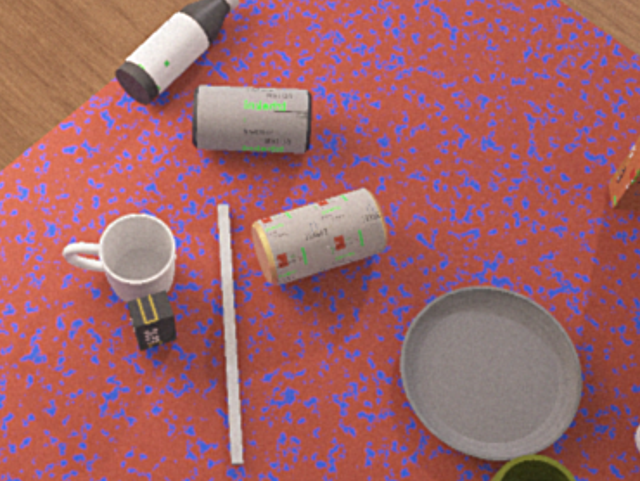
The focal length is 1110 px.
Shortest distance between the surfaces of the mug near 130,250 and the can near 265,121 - 4.3 inches
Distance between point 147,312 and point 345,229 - 8.1 inches
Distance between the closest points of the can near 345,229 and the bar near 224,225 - 0.9 inches
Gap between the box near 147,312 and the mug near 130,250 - 0.5 inches
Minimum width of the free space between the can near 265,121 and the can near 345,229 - 2.5 inches
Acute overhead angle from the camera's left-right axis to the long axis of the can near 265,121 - 0 degrees
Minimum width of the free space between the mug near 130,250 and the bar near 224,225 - 1.9 inches
